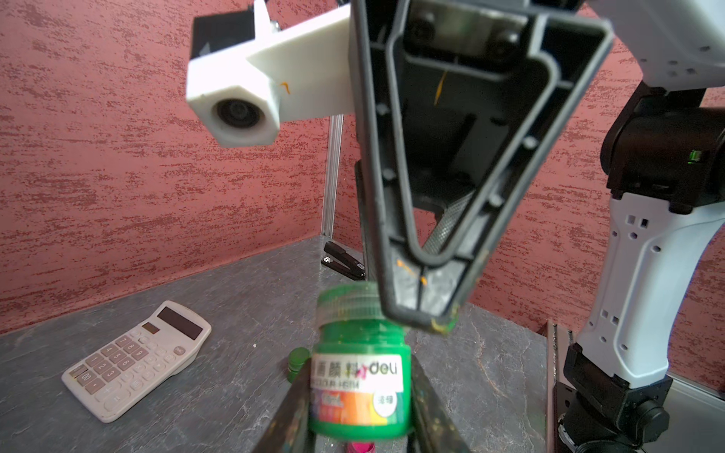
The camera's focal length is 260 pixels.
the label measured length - 26 mm
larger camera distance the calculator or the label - the calculator
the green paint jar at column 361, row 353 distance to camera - 70 mm
